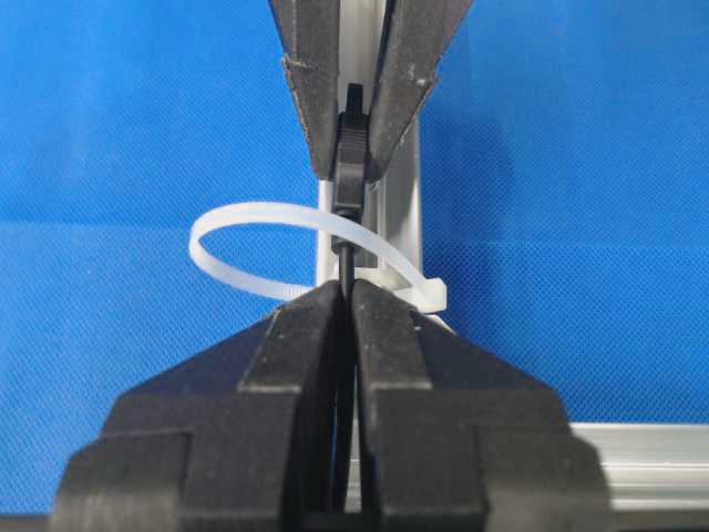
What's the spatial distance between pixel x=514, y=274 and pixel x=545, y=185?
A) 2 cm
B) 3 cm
B) 3 cm
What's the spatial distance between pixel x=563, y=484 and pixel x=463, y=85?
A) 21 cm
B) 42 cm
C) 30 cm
A) 21 cm
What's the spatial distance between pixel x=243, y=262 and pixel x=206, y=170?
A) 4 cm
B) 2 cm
A) 4 cm
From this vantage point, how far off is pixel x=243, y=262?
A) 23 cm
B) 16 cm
A) 23 cm
